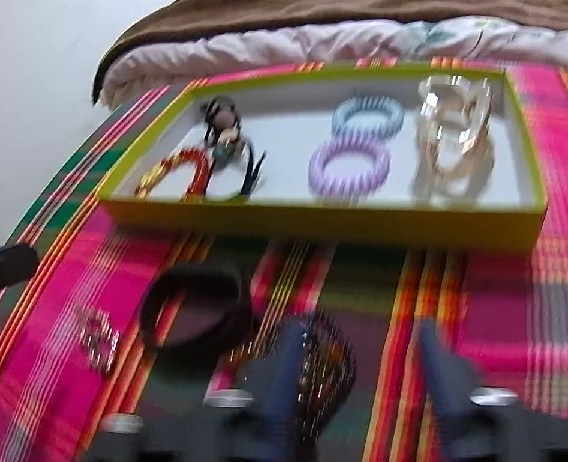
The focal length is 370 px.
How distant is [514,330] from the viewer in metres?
0.13

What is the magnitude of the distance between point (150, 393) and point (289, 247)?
10.9 cm

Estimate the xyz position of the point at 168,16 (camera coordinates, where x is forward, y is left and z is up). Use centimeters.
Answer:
(79.4, 31.8, 53.2)

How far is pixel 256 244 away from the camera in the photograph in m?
0.21

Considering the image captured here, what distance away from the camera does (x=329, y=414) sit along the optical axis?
137mm

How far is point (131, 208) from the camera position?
232 mm

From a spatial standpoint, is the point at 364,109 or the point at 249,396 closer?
the point at 249,396

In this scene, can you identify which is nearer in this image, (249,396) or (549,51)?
(249,396)

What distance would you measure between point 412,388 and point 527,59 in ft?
1.83

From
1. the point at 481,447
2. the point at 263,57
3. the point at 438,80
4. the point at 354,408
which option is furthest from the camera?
the point at 263,57

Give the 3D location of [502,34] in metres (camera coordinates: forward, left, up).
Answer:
(0.458, -0.336, 0.325)

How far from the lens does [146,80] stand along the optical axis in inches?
30.06

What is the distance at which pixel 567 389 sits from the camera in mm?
108

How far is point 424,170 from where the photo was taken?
0.21m

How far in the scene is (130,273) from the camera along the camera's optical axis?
0.23m

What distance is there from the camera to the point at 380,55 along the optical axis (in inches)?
21.67

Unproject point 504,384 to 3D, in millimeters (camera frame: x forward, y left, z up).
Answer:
(121, -87, -64)

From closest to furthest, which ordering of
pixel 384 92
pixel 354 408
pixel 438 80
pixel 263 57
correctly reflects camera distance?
1. pixel 354 408
2. pixel 438 80
3. pixel 384 92
4. pixel 263 57

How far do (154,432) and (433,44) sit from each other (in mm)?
617

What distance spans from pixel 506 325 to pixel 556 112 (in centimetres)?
20.3

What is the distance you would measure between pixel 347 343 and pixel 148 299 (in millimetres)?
110

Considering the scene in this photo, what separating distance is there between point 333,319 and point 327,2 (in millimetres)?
790

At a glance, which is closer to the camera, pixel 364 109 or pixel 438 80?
pixel 438 80
